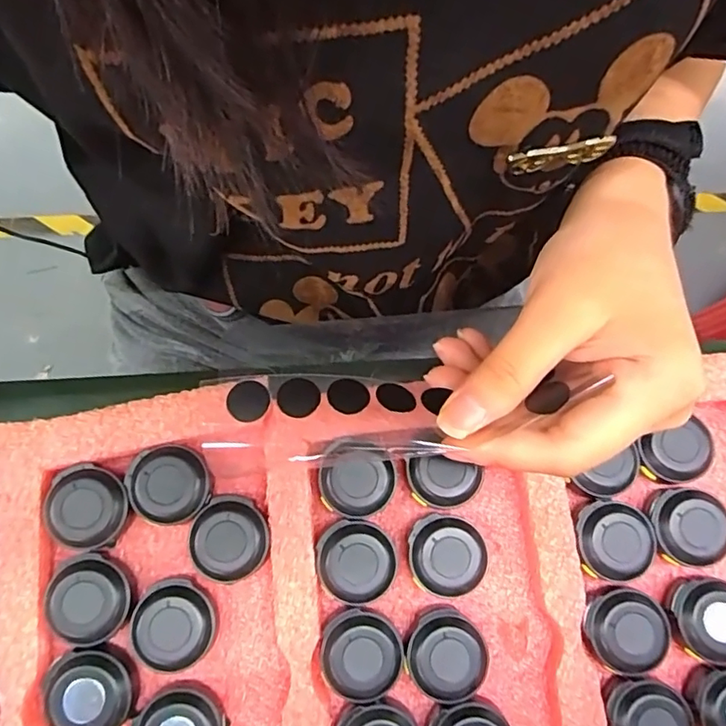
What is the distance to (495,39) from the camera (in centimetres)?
15.2

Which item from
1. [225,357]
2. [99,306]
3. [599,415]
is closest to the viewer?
[599,415]

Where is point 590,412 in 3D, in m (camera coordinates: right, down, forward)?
(0.066, 0.015, 0.161)

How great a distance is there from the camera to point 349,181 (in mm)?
187

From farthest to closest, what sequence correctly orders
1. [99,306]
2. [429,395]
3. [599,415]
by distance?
[99,306] > [429,395] > [599,415]

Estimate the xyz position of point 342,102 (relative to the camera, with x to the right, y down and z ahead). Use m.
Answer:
(-0.006, -0.075, 0.161)

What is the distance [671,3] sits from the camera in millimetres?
150

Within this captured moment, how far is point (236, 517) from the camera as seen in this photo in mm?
195

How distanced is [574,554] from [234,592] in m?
0.128

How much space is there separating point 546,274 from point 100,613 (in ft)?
0.616

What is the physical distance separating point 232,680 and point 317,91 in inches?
7.83

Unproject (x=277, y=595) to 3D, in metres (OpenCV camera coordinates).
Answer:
(-0.030, 0.083, 0.193)

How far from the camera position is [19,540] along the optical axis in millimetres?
192

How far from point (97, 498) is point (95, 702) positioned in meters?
0.067

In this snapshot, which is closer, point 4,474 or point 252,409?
point 252,409

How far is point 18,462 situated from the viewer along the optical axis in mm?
197

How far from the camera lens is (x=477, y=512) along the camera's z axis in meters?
0.213

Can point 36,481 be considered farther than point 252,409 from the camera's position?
Yes

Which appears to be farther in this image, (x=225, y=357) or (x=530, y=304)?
(x=225, y=357)

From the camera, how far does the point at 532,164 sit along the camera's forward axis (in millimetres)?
196

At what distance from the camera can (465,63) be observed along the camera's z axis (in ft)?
0.514

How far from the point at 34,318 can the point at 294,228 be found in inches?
38.27

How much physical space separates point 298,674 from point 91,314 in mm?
1011
